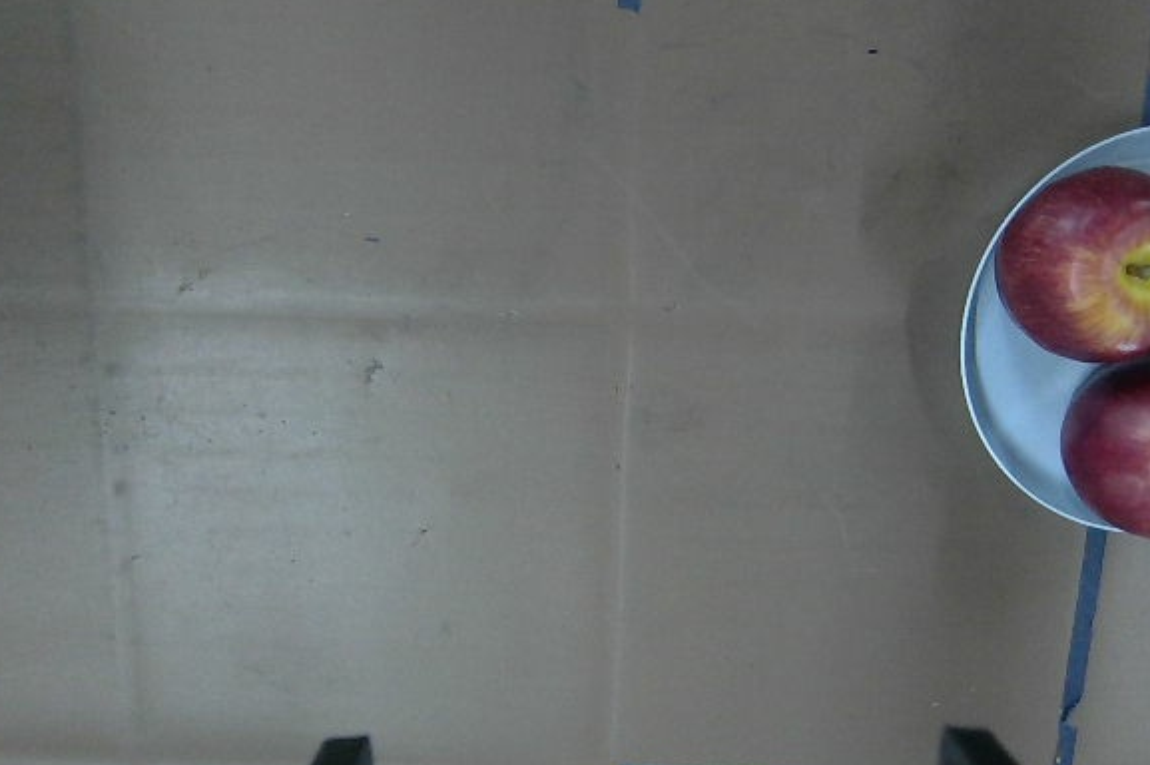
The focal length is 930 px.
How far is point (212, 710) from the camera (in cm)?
47.5
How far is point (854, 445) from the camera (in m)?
0.445
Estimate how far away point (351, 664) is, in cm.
47.0
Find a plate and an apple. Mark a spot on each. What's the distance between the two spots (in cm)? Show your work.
Plate: pixel (1019, 389), depth ~ 42.9 cm
Apple: pixel (1107, 255), depth ~ 35.6 cm
Gap in the image plane ~ 4.9 cm
Depth gap = 42.9 - 35.6 = 7.3 cm
Straight-line distance = sqrt(gap in the image plane**2 + depth gap**2) = sqrt(4.9**2 + 7.3**2) = 8.8 cm
